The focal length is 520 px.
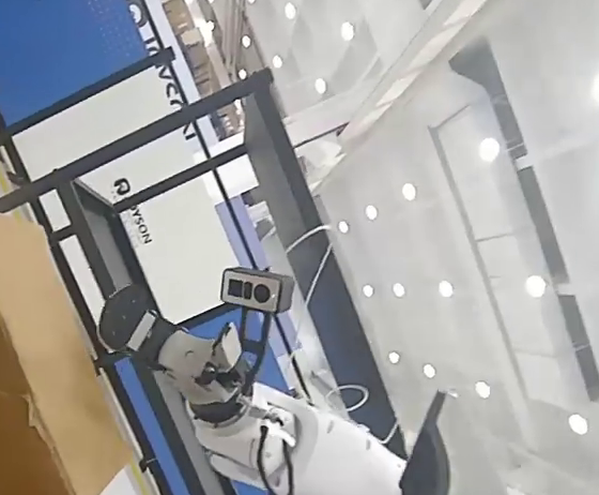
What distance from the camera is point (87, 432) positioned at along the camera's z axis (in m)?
0.36

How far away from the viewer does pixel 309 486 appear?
0.49 meters

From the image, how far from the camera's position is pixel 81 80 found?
9.502ft

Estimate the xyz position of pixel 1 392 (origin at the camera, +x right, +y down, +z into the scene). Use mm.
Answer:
(-193, 89, 296)

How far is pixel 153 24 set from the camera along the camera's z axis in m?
2.96

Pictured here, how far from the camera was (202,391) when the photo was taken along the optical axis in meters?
0.45

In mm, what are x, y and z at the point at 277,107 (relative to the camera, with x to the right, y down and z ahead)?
(-36, -204, 840)

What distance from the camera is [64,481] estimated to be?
0.963ft

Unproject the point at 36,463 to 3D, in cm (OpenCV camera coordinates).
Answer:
(-17.0, 13.7, 29.2)

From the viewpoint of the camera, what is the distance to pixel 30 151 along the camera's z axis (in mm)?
2882

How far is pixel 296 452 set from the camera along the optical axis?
495mm

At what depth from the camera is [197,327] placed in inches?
116.38
